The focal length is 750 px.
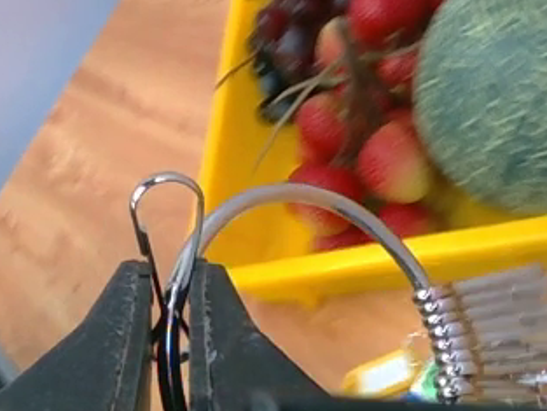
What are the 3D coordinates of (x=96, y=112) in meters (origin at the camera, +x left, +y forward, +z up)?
(0.172, 0.713, 0.090)

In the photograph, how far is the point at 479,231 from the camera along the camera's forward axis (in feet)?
1.126

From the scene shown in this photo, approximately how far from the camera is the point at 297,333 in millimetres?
459

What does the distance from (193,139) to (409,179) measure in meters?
0.268

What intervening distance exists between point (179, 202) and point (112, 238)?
0.073m

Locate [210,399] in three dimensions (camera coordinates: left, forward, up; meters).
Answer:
(0.007, 0.080, -0.021)

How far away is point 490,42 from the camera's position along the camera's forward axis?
0.310m

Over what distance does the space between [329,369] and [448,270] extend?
103 mm

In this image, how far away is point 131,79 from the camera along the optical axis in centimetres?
70.1

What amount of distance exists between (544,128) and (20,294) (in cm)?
50.0

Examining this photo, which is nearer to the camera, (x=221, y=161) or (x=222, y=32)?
(x=221, y=161)

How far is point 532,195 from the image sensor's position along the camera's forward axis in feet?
1.059

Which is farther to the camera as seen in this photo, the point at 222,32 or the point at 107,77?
the point at 107,77

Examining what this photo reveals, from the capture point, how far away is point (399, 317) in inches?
16.65

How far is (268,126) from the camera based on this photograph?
0.520m

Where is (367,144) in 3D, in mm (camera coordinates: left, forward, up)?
(-46, 388, 31)

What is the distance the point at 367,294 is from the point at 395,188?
3.43 inches

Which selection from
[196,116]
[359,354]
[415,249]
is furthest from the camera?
[196,116]

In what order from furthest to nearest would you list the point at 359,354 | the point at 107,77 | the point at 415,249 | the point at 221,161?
1. the point at 107,77
2. the point at 221,161
3. the point at 359,354
4. the point at 415,249

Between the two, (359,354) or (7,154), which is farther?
(7,154)

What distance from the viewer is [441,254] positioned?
351 mm

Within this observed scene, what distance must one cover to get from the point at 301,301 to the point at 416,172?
124 mm

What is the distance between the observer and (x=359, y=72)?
14.21 inches
